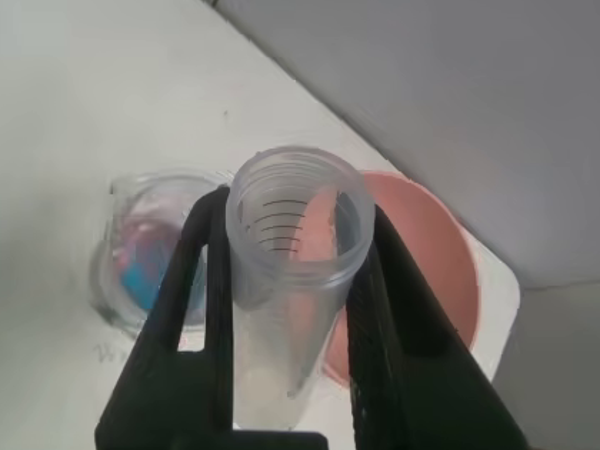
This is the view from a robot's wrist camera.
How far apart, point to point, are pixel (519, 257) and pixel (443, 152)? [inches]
5.4 in
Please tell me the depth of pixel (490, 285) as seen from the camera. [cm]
45.2 cm
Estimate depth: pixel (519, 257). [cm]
45.5 cm
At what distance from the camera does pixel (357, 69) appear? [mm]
369 mm
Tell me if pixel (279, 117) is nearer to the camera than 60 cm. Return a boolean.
True
